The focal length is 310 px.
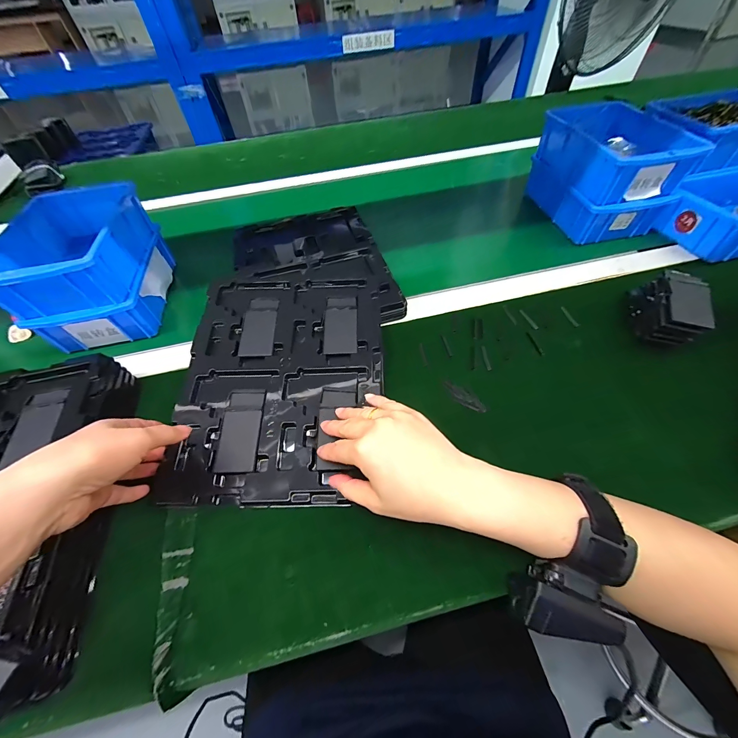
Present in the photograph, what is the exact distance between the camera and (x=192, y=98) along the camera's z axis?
1.708m

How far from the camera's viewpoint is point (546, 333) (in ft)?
1.276

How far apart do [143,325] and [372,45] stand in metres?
2.290

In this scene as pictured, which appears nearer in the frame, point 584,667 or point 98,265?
point 98,265

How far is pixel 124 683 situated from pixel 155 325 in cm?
36.4

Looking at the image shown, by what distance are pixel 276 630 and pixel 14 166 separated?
3.717ft

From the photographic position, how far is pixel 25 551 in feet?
0.575

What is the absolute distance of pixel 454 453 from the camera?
0.237m

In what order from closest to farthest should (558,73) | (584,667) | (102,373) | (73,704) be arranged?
(73,704) → (102,373) → (584,667) → (558,73)

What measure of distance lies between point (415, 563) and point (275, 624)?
116 millimetres

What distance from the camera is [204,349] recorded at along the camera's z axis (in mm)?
359

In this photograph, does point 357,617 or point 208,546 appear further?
point 208,546

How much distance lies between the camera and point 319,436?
0.308 meters

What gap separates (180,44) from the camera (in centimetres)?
160.2

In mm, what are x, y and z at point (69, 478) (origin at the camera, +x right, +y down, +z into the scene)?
(-180, 66, 188)

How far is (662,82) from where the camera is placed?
2.910 feet

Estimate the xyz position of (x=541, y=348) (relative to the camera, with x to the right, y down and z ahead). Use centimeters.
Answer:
(20.5, -2.4, 37.3)

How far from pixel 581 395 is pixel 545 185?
0.406 m

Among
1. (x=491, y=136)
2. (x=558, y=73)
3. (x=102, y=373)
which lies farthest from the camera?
(x=558, y=73)

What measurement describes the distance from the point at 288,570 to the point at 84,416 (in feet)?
0.777

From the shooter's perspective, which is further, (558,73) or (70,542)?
(558,73)

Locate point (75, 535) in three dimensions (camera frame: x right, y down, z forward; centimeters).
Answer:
(-23.6, 13.4, 25.2)

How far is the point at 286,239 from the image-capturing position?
51.9 cm
